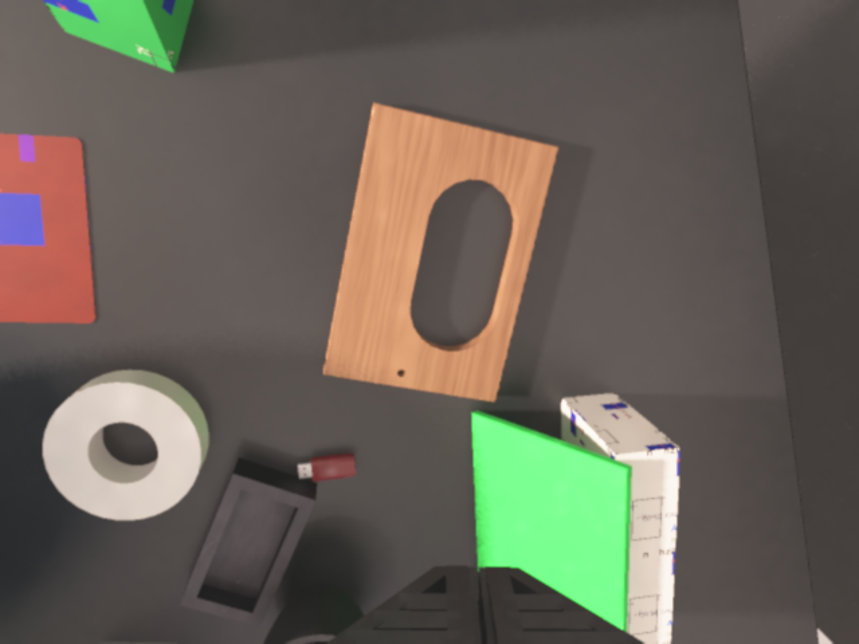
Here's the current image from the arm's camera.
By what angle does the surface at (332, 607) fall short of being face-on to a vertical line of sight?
79°
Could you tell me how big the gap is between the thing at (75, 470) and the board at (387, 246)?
2.6 inches
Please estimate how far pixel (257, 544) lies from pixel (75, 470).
3.8 inches
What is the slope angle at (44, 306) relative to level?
0°
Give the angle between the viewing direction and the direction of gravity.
16°
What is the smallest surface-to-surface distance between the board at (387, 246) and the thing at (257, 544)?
2.4 inches
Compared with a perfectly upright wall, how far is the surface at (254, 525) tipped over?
90°
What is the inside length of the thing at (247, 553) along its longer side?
2.6 inches
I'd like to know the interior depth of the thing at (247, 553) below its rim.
0.5 inches
